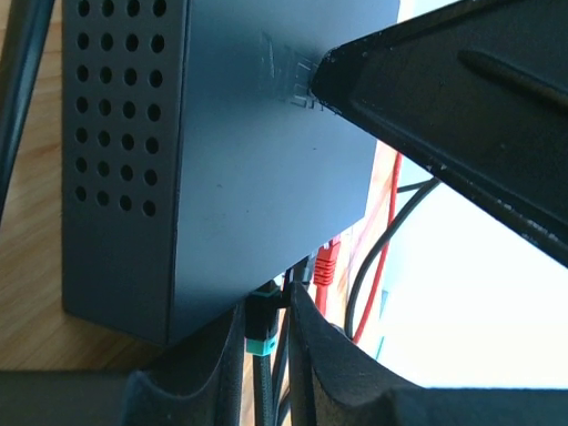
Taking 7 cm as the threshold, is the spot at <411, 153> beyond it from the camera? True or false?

True.

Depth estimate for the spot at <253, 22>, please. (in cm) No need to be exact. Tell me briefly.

About 8 cm from the camera.

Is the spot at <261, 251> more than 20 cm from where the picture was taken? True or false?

False.

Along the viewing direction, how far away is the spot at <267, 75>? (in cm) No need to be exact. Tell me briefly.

Close to 9 cm.

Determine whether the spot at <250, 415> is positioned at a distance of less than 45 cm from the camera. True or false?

True.

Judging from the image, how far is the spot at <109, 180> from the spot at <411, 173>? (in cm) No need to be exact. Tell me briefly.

Roughly 48 cm in a straight line.

